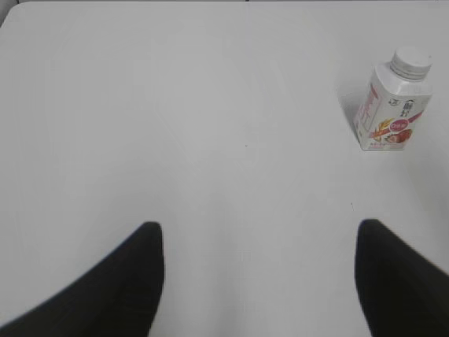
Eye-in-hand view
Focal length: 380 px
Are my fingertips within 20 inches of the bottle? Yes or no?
Yes
